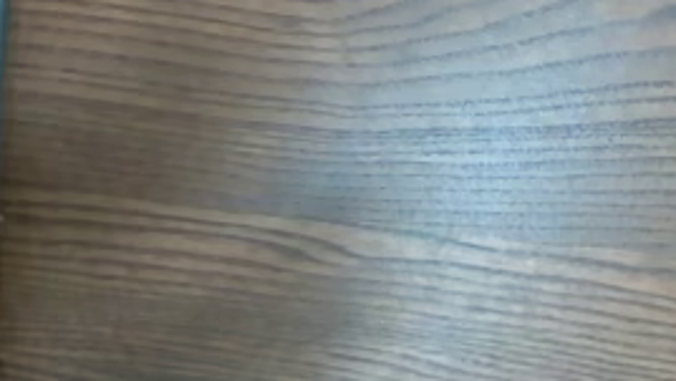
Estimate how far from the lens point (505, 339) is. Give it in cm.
36.4
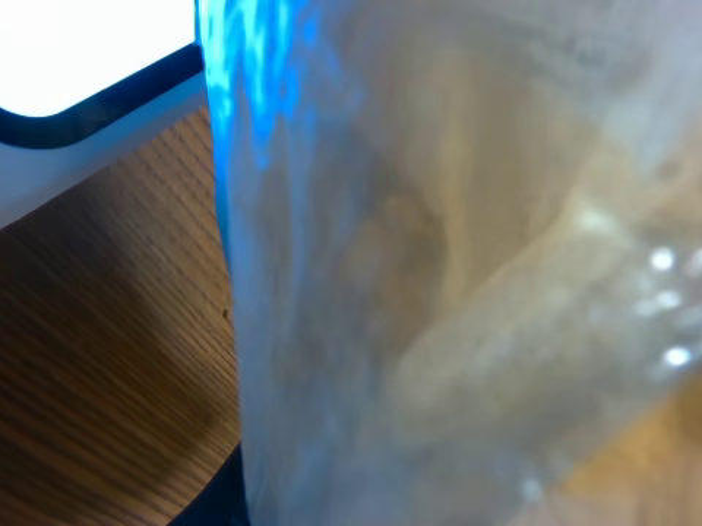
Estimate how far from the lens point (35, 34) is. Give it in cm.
9.6
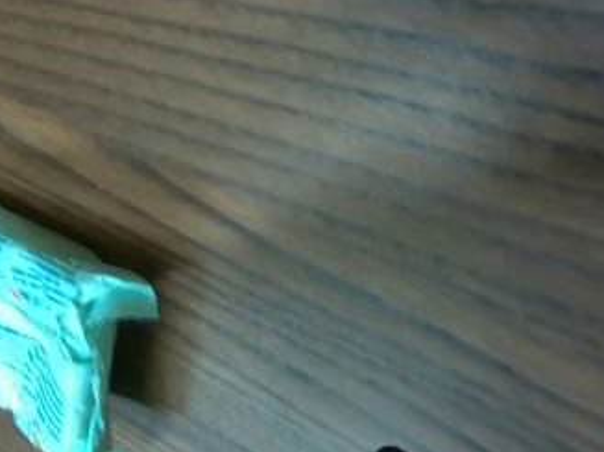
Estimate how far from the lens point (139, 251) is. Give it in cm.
17.4
